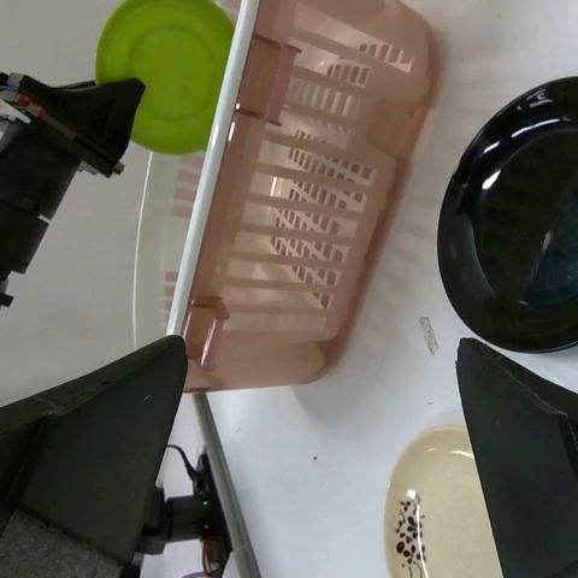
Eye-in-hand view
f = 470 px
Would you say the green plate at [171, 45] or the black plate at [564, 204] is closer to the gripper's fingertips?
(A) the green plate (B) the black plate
B
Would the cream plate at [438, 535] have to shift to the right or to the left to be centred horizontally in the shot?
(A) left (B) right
A
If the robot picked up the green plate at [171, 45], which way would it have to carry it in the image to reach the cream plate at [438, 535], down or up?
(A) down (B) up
A
